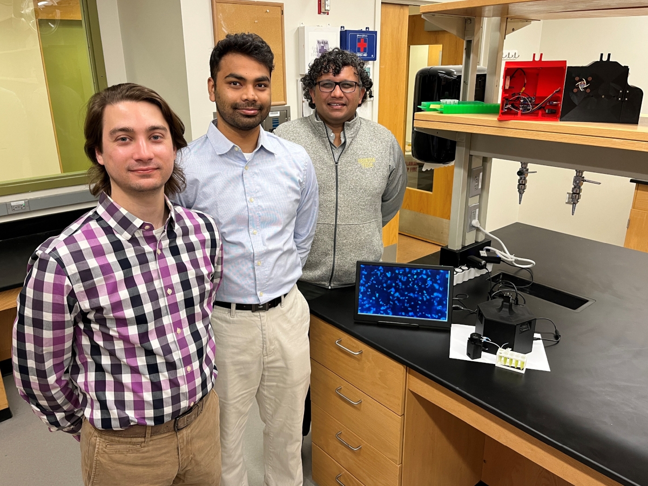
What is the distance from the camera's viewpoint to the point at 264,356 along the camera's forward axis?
162 cm

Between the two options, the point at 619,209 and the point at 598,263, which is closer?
the point at 598,263

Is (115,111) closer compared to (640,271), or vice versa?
(115,111)

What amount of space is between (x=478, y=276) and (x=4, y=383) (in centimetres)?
275

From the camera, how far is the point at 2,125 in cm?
265

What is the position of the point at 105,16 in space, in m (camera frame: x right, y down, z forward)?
(-1.27, -1.32, 2.83)

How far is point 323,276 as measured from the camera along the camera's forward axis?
1.91m

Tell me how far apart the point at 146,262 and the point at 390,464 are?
41.5 inches

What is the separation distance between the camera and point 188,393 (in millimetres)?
1252

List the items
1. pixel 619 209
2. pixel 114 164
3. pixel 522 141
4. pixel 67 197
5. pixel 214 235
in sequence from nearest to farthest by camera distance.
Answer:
pixel 114 164 → pixel 214 235 → pixel 522 141 → pixel 67 197 → pixel 619 209

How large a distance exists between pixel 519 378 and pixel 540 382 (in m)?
0.05

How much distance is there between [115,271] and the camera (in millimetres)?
1131

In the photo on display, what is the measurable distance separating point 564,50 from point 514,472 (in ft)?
12.6

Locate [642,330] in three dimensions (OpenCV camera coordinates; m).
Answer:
(1.04, 0.29, 1.59)

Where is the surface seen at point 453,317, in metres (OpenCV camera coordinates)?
(0.45, 0.26, 1.68)

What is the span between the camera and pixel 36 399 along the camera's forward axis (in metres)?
1.20

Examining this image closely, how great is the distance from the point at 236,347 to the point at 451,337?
2.26 feet

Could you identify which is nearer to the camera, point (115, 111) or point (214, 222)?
point (115, 111)

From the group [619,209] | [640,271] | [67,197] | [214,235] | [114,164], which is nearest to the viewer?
[114,164]

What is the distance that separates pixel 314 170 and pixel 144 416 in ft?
3.23

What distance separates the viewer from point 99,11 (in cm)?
280

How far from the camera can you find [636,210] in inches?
138

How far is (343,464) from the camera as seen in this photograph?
1860 millimetres
